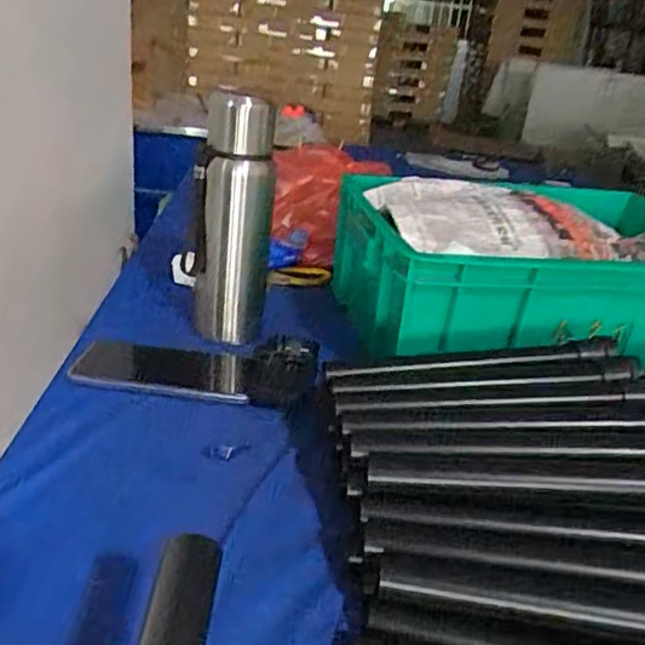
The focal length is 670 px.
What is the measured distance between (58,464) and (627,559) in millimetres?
383

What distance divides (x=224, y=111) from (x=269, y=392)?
0.252 meters

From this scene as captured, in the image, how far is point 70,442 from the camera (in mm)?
514

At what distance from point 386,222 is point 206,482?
28.8cm

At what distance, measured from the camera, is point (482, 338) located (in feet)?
2.052

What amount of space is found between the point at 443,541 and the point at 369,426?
0.318 feet

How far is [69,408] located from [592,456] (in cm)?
39.9

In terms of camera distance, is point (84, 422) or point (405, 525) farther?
point (84, 422)

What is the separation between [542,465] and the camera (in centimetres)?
42.4

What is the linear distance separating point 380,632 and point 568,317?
36.1cm

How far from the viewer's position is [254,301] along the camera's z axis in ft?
2.387

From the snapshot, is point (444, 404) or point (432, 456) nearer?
point (432, 456)

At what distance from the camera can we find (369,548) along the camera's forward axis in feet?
1.294

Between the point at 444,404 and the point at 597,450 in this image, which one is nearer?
the point at 597,450

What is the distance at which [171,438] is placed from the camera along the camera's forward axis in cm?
53.6

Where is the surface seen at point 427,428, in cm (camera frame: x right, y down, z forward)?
(7.2, 7.3, 46.2)

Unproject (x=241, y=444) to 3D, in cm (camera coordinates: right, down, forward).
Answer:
(-6.4, 9.7, 53.3)

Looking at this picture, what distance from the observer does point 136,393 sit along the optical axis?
57.7 centimetres

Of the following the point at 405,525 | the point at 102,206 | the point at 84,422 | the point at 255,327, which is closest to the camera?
the point at 405,525

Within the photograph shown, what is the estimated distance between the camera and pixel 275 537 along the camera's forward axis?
442 millimetres

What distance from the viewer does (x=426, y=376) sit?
52.4 cm

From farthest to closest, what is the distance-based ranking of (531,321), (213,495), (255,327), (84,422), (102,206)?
(102,206) > (255,327) > (531,321) > (84,422) > (213,495)

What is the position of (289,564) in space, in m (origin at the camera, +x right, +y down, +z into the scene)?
(-0.021, 0.153, 0.423)
